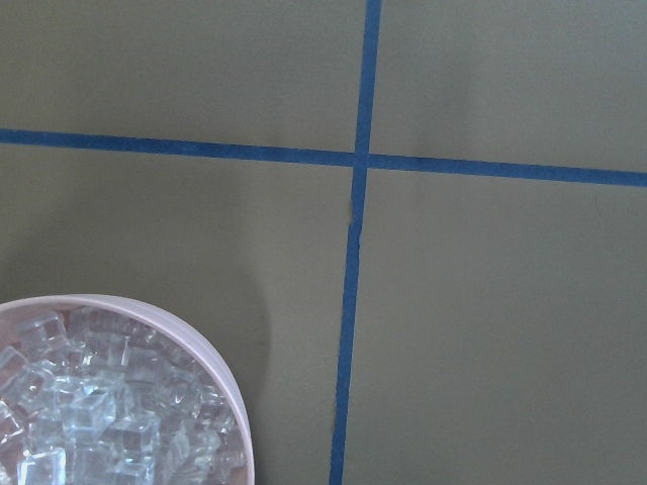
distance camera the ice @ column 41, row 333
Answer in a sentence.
The distance from the camera to the ice @ column 41, row 333 comes out to 29.6 cm.

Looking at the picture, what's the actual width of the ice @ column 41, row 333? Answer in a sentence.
The physical width of the ice @ column 41, row 333 comes out to 2.8 cm.

